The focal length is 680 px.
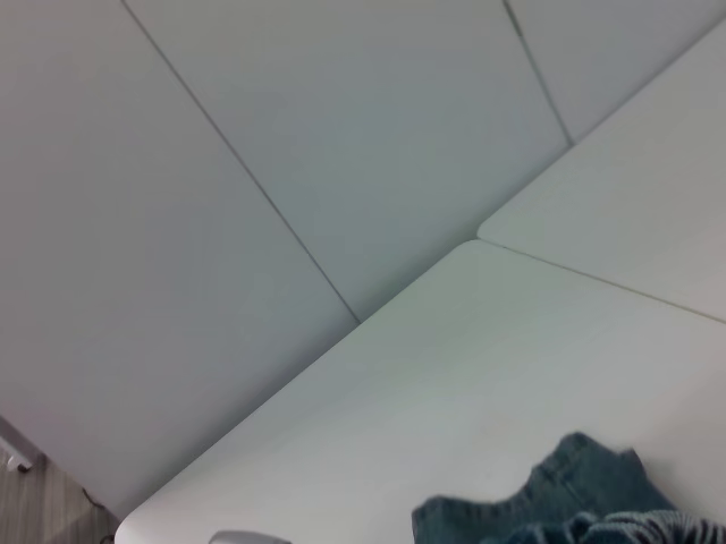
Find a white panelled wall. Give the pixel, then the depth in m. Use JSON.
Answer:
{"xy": [284, 170], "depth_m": 0.824}

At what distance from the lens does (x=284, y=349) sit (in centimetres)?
89.6

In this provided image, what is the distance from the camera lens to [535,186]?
0.940 meters

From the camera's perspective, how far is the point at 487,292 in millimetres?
801

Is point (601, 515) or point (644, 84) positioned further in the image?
point (644, 84)

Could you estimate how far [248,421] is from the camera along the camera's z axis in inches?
34.05

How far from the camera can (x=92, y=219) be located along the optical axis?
2.476ft

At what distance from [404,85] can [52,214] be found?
43.1 centimetres

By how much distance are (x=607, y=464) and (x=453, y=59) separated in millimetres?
547

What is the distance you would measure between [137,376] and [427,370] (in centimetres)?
35.0

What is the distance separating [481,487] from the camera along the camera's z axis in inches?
22.60

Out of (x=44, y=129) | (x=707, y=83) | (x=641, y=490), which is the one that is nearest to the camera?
(x=641, y=490)

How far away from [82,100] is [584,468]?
0.595 m

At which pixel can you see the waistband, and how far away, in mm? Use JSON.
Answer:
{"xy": [579, 499], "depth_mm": 506}

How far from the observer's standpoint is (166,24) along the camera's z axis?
0.723 m

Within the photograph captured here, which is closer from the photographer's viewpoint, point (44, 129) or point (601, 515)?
point (601, 515)

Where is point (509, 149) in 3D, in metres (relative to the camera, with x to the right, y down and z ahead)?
(0.190, -0.170, 0.939)

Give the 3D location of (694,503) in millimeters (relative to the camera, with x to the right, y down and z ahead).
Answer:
(216, 153, 462)

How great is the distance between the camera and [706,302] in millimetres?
598
